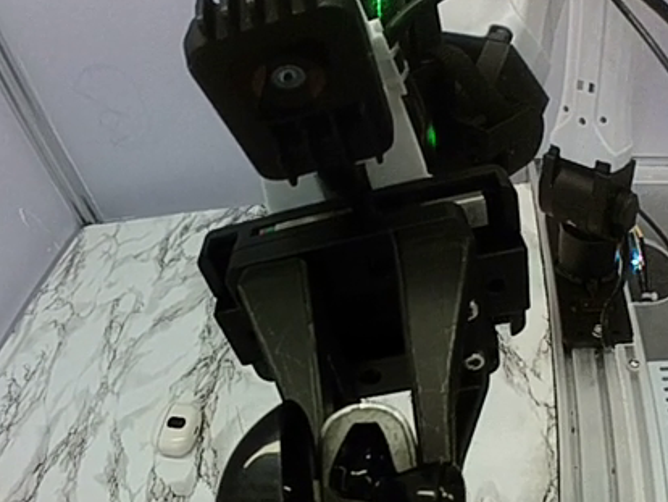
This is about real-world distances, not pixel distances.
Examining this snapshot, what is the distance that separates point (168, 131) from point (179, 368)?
1.261ft

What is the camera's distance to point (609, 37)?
0.360 metres

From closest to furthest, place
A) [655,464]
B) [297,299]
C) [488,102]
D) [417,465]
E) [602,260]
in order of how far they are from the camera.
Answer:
[417,465] → [297,299] → [488,102] → [655,464] → [602,260]

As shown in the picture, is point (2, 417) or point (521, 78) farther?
point (2, 417)

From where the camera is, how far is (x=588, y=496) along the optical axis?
35.6 cm

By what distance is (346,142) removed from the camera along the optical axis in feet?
0.414

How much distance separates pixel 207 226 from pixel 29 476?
40.8cm

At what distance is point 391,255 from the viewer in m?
0.152

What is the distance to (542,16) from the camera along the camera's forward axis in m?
0.267

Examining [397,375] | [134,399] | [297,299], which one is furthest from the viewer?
[134,399]

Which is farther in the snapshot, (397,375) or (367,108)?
(397,375)

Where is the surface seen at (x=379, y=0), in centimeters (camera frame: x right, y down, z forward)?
(1.7, -9.2, 18.6)

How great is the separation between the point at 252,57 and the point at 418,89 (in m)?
0.146

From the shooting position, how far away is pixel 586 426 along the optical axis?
402 mm

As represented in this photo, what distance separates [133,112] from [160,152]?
3.05 inches

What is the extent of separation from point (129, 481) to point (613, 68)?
55.3 centimetres

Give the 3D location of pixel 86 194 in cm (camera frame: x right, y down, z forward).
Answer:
(-43.3, -10.5, 88.9)

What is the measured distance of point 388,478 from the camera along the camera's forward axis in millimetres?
100

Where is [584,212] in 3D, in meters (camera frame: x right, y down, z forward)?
(0.213, -0.036, 0.431)

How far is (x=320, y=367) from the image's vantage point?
0.132m

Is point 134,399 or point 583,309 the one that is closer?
point 583,309

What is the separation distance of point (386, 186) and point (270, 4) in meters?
0.082

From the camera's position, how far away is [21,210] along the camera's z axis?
2.519 ft
